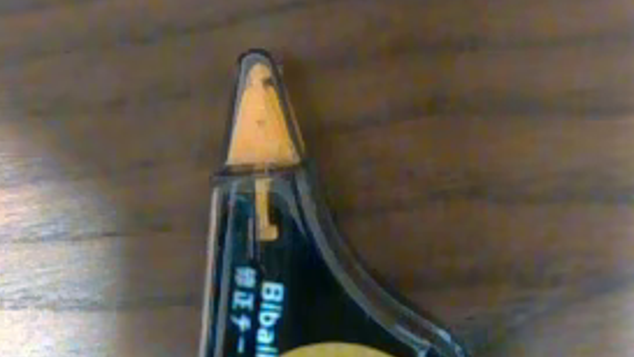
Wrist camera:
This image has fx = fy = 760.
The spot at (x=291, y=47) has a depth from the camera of 4 inches.
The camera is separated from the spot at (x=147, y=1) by 4 inches.
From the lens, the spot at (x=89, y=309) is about 4 inches away.
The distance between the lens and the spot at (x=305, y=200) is 4 inches.
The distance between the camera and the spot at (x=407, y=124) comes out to 4 inches.
